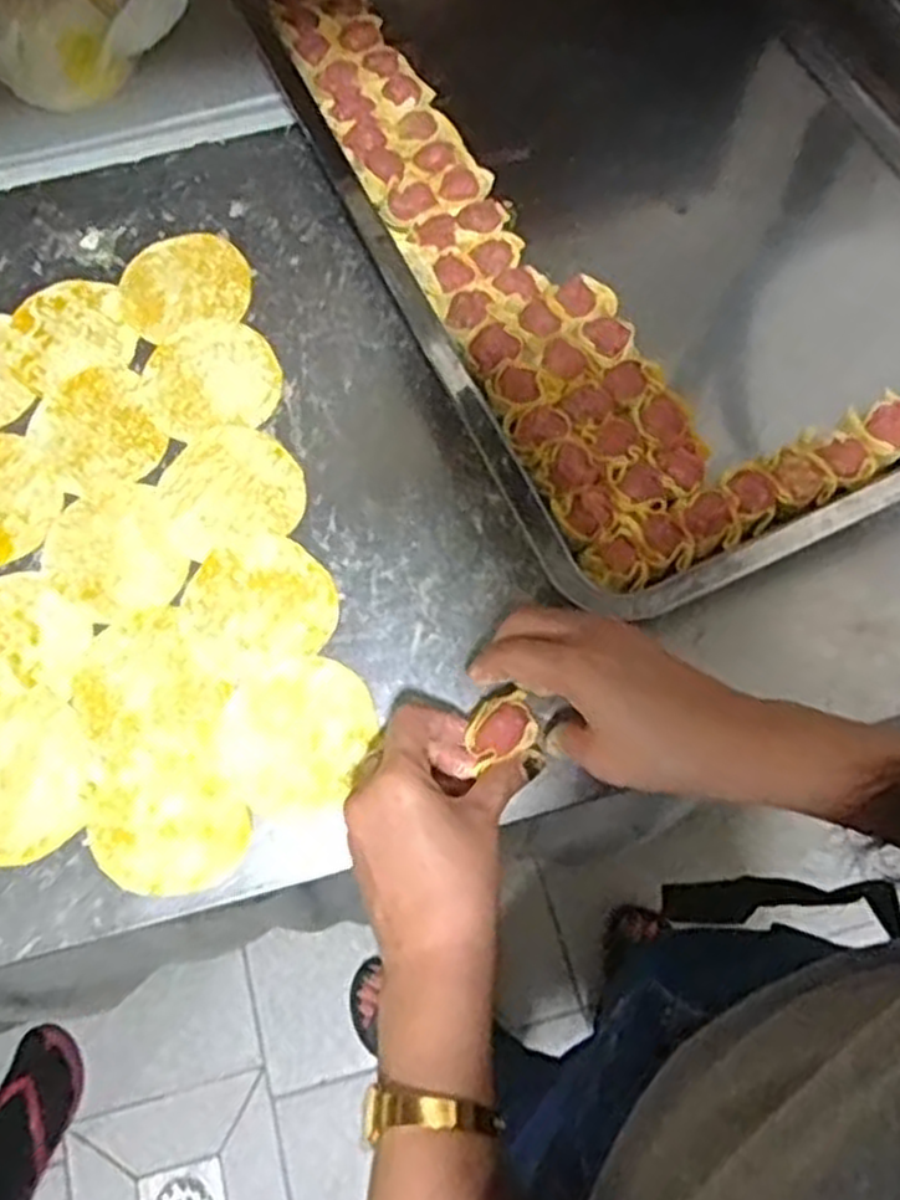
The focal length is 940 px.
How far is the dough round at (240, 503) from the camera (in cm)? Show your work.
Endpoints: (162, 514), (302, 470)
True span ~ 8.5 cm
Span in the image = sqrt((302 - 162)**2 + (514 - 470)**2) = 147 px
Depth = focal length * true span / span in the image = 940 * 8.5 / 147 = 54.4 cm
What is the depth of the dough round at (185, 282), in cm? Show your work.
Endpoints: (120, 303), (250, 266)
True span ~ 8.6 cm
Span in the image = sqrt((250 - 120)**2 + (303 - 266)**2) = 135 px
Depth = focal length * true span / span in the image = 940 * 8.6 / 135 = 59.9 cm
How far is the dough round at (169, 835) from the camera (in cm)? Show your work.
Endpoints: (86, 825), (253, 825)
True span ~ 8.5 cm
Span in the image = 253 - 86 = 167 px
Depth = focal length * true span / span in the image = 940 * 8.5 / 167 = 47.8 cm
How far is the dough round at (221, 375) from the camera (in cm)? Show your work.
Endpoints: (142, 382), (283, 382)
True span ~ 8.6 cm
Span in the image = 283 - 142 = 141 px
Depth = focal length * true span / span in the image = 940 * 8.6 / 141 = 57.3 cm
